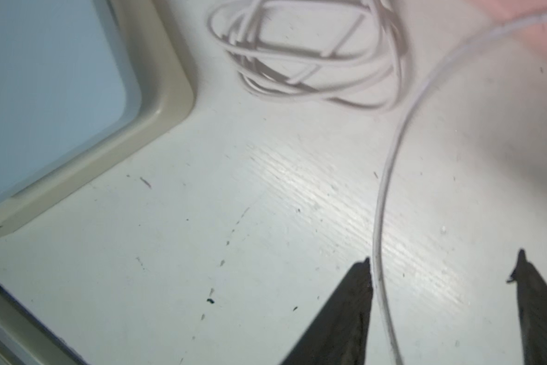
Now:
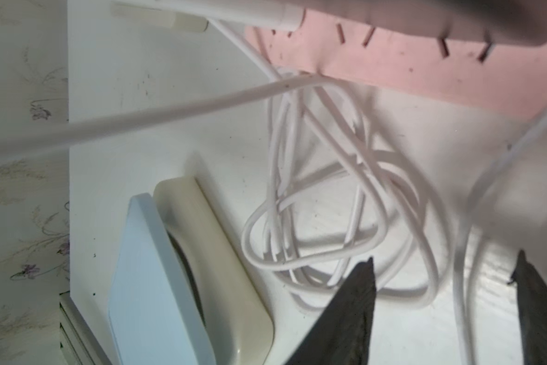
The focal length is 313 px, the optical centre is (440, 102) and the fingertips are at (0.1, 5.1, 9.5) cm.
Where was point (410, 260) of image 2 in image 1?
[376, 85]
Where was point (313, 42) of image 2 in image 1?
out of view
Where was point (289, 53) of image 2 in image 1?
out of view
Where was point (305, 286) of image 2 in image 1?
[258, 75]
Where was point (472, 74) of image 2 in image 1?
out of view
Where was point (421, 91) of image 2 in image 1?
out of view
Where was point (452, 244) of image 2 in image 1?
[411, 85]
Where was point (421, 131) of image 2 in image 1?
[421, 7]
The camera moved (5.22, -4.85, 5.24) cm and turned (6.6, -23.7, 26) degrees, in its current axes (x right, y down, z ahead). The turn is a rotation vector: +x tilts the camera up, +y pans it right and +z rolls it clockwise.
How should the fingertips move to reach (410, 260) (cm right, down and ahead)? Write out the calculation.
In image 1: (376, 85)
Lens distortion: small, but non-square pixels can throw off triangulation
Estimated depth: about 13.0 cm
Right of the camera: about -1.3 cm
Down from the camera: about 6.1 cm
From the fingertips = (right, down, depth) - fingertips = (-1.3, 6.1, 13.0) - (0.1, 5.1, 9.5) = (-1.4, 1.0, 3.5) cm
Between the fingers? no
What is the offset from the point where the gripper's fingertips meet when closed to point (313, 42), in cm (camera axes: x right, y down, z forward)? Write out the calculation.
In image 1: out of view, so can't triangulate
Estimated depth: about 11.8 cm
Right of the camera: about -4.8 cm
Down from the camera: about -2.1 cm
From the fingertips = (right, down, depth) - fingertips = (-4.8, -2.1, 11.8) - (0.1, 5.1, 9.5) = (-4.9, -7.2, 2.3) cm
Between the fingers? no
